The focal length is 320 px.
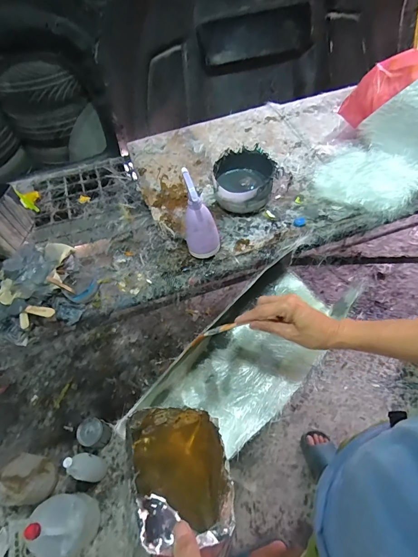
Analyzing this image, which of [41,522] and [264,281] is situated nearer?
[264,281]

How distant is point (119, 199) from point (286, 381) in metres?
0.75

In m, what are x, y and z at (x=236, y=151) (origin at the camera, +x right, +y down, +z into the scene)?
(0.081, -0.372, 0.942)

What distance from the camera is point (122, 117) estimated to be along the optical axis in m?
1.50

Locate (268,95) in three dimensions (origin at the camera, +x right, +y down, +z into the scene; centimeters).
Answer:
(30.7, -94.9, 167.6)

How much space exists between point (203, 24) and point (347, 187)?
3.341ft

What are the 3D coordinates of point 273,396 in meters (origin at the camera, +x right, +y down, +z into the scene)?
(0.108, 0.197, 0.540)

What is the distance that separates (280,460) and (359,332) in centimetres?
100.8

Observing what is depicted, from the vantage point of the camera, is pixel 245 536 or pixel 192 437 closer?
pixel 192 437

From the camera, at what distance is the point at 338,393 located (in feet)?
4.32

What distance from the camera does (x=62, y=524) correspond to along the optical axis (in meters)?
0.98

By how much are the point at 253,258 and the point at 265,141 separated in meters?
0.48

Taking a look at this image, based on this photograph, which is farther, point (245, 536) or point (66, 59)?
point (66, 59)

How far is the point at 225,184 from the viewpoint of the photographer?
94.8 centimetres

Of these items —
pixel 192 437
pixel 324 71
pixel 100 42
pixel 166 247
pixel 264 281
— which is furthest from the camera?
pixel 324 71

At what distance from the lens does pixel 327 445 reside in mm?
1204

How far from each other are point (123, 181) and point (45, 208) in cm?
25.3

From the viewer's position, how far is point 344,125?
107.9 centimetres

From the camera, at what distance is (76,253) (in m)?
0.89

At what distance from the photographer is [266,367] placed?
0.56 m

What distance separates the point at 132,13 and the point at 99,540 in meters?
1.98

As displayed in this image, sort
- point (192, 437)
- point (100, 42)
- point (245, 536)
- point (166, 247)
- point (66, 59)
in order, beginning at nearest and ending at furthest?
1. point (192, 437)
2. point (166, 247)
3. point (245, 536)
4. point (100, 42)
5. point (66, 59)

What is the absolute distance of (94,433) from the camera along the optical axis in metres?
1.22
